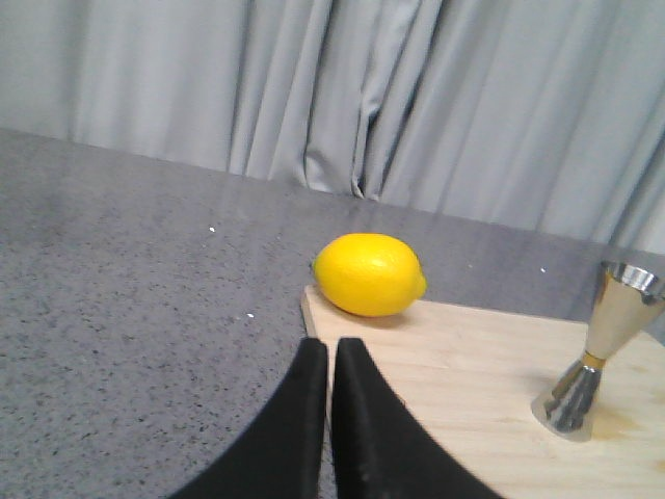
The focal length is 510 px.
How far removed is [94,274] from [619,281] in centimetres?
36.6

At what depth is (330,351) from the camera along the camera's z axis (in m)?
0.32

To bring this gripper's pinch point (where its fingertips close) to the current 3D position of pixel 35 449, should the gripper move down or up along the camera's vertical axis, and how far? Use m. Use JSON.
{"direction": "down", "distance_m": 0.074}

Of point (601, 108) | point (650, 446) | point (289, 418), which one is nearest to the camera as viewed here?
point (289, 418)

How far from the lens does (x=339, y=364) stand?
0.10m

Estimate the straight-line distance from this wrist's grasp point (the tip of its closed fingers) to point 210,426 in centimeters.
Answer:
20.4

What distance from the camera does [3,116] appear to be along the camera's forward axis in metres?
0.63

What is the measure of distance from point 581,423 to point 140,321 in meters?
0.31

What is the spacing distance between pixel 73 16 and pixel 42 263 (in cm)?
36.1

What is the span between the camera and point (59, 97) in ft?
2.09

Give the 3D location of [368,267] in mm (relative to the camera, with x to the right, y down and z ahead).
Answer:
(26, 29, 377)

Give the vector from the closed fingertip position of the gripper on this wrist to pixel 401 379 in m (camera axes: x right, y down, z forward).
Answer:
(0.047, 0.070, 0.232)

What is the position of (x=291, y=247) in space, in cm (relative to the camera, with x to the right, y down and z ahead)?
(-4.4, 2.1, 54.2)

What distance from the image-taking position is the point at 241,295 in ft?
1.40

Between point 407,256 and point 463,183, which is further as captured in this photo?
point 463,183

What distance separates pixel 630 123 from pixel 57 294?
827 millimetres

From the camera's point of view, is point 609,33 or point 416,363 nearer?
point 416,363

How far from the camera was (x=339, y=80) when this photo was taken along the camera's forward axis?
26.67 inches

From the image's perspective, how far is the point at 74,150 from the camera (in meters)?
0.63

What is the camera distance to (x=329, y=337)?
37.2 cm

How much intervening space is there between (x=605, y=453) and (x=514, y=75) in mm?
576

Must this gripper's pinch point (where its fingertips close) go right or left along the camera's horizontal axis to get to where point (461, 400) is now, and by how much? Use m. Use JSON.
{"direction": "right", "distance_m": 0.087}

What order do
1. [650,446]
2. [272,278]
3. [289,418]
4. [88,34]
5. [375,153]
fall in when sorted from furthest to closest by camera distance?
1. [375,153]
2. [88,34]
3. [272,278]
4. [650,446]
5. [289,418]

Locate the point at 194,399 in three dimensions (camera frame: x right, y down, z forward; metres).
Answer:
(-0.082, 0.102, 0.307)

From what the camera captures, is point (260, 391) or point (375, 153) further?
point (375, 153)

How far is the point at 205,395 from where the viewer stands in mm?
312

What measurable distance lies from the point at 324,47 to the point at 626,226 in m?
0.63
